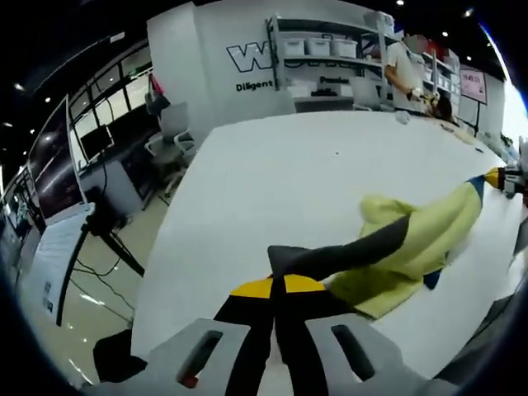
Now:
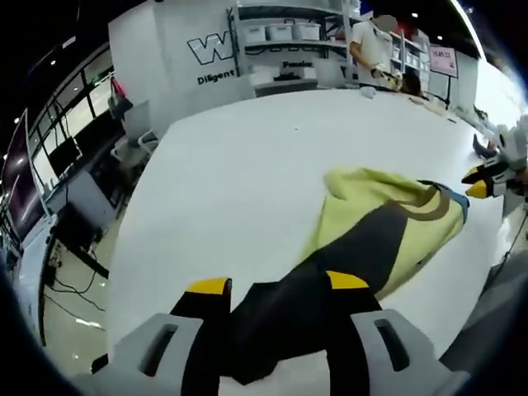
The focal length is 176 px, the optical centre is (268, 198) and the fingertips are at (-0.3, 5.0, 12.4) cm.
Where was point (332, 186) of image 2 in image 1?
[368, 216]
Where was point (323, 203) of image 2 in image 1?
[360, 231]
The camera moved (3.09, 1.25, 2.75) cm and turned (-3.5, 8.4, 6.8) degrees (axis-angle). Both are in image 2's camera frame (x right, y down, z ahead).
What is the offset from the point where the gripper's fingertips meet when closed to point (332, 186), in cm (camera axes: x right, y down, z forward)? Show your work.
Match in image 1: (368, 216)
Lens distortion: too large to triangulate
Depth ≈ 27.5 cm
Right of the camera ≈ 10.5 cm
Down from the camera ≈ -1.9 cm
Offset = (right, down, depth) - fingertips = (10.5, -1.9, 27.5) - (-0.3, 5.0, 12.4) = (10.8, -6.9, 15.1) cm
Between the fingers? no
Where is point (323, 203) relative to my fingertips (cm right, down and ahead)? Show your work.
Match in image 1: (360, 231)
Lens distortion: too large to triangulate
Depth ≈ 23.9 cm
Right of the camera ≈ 7.9 cm
Down from the camera ≈ 0.7 cm
Offset = (right, down, depth) - fingertips = (7.9, 0.7, 23.9) - (-0.3, 5.0, 12.4) = (8.2, -4.3, 11.5) cm
Between the fingers? no
